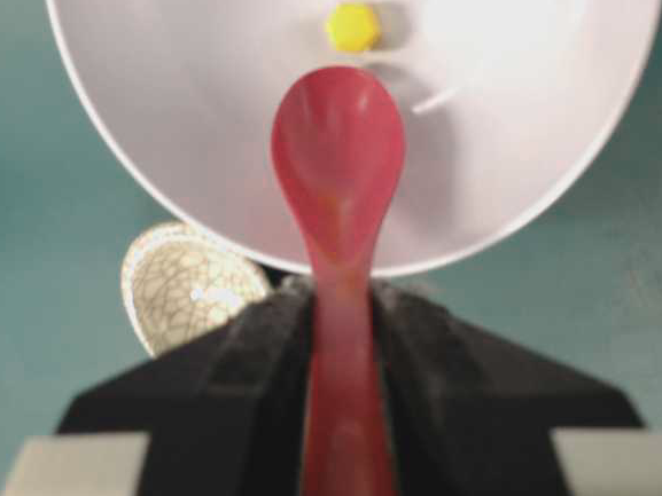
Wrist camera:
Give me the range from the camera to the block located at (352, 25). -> 0.211m
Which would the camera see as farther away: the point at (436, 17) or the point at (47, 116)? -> the point at (47, 116)
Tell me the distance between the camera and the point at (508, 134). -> 0.197m
